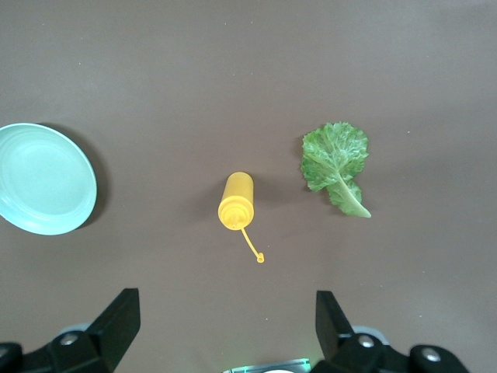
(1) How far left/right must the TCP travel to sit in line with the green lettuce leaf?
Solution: 6.1 in to the right
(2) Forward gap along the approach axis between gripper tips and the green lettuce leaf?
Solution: 13.4 in
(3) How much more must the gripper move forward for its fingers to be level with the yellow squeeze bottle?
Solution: 8.8 in
